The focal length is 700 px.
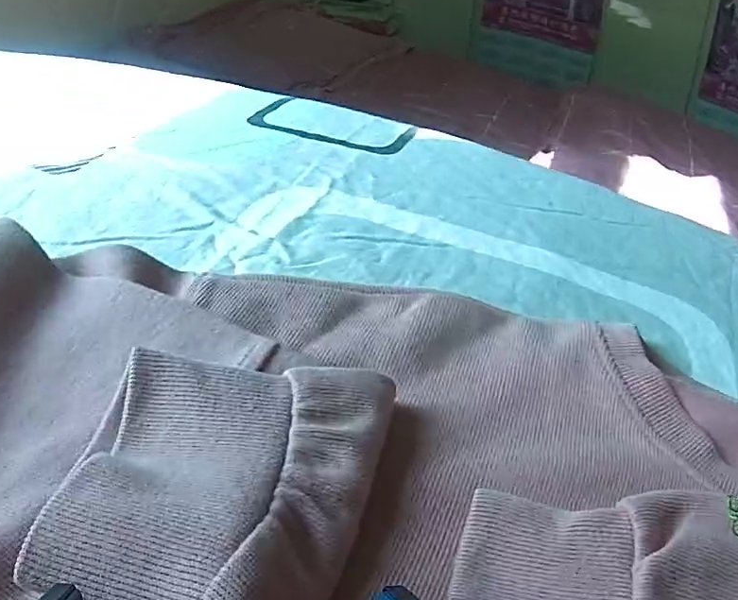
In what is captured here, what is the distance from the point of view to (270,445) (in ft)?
0.640

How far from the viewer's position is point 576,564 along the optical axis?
19.0cm

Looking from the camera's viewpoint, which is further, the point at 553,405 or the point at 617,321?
the point at 617,321

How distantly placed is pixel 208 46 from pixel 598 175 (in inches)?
35.68

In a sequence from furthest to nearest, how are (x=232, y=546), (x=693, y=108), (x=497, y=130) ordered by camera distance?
(x=693, y=108) → (x=497, y=130) → (x=232, y=546)

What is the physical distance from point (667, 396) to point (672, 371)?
0.118ft

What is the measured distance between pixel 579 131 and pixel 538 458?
1.269m

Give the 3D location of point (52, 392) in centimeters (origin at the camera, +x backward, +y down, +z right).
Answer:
(-21.5, 2.9, -10.4)

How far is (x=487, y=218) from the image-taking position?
1.280ft

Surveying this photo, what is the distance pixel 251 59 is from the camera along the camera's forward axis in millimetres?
1519

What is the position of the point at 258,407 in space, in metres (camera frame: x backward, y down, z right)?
(-0.207, 0.032, -0.033)

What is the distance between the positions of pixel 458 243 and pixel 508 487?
0.539 feet

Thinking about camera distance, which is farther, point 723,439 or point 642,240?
point 642,240

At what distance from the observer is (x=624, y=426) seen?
25.5 centimetres

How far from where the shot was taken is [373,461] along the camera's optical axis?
20.8 cm

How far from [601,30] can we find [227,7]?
1.192 meters

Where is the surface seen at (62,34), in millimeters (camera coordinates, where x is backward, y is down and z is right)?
(-1271, -564, -583)

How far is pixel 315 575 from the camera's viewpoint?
168 millimetres

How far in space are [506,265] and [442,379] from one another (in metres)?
0.104

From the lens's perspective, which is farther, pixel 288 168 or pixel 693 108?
pixel 693 108

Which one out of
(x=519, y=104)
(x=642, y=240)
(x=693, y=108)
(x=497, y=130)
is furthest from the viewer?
(x=693, y=108)

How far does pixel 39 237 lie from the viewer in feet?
1.054

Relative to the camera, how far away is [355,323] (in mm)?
284
